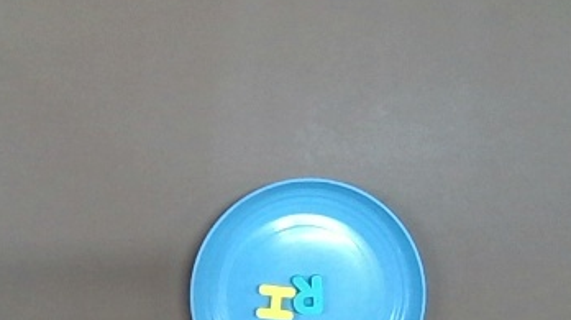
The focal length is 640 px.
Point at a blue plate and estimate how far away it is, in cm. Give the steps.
Position in the image: (309, 274)
Opposite edges: (191, 295), (425, 295)
Apparent span = 425 - 191 = 234 px
Real span ≈ 19.9 cm
Distance from the camera = focal length * real span / apparent span = 640 * 19.9 / 234 = 54.4 cm
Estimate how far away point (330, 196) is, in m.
0.540
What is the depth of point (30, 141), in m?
0.549
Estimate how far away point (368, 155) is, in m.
0.550
